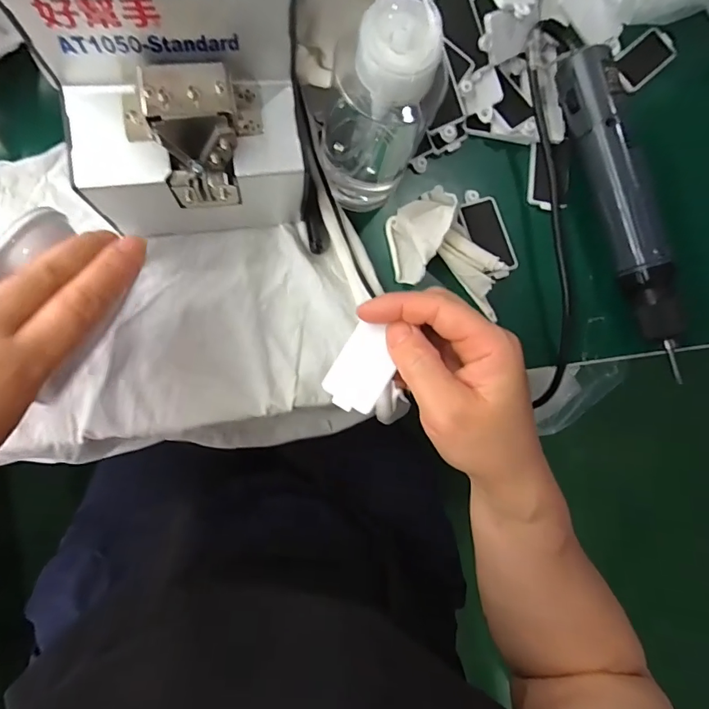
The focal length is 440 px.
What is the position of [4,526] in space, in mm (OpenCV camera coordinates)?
(-724, 356, 913)

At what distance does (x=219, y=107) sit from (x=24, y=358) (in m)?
0.153

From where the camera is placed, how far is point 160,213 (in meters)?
0.312

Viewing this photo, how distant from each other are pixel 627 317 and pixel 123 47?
37.5cm

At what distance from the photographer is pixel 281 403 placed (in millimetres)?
318

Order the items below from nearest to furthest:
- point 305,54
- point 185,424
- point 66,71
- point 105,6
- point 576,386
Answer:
1. point 105,6
2. point 66,71
3. point 305,54
4. point 185,424
5. point 576,386

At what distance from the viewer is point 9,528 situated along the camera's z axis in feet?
3.005

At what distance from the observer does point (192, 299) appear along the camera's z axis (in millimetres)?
314

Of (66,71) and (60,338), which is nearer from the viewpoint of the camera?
(60,338)

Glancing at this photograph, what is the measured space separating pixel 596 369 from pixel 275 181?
2.572 feet

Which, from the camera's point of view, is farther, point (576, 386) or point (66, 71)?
point (576, 386)

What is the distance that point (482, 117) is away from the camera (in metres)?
0.346

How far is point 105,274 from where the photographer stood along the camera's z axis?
208 mm

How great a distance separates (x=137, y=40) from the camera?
215mm

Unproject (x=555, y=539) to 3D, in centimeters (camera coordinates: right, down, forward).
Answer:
(12.0, 11.0, 26.2)

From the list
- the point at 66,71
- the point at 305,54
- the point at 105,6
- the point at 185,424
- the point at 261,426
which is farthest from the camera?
the point at 261,426

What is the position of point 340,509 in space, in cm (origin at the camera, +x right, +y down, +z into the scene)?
(-1.2, 13.7, 38.8)

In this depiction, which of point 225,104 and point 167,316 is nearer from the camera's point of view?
point 225,104

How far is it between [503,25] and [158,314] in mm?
326

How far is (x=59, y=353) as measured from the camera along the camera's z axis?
19.9 centimetres

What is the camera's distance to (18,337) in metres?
0.186

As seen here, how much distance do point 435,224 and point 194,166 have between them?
164 millimetres

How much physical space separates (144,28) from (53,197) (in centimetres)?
15.5
